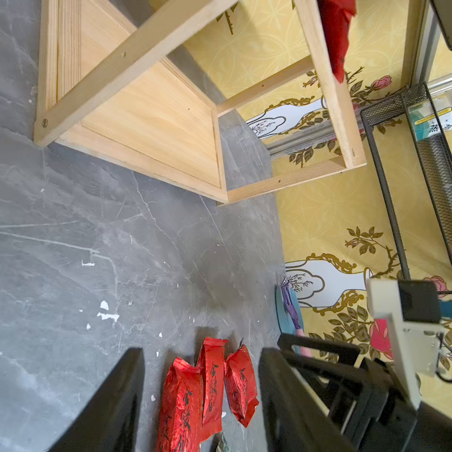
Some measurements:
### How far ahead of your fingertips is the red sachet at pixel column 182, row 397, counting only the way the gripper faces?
Looks like 3.6 in.

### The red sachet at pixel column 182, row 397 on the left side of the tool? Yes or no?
Yes

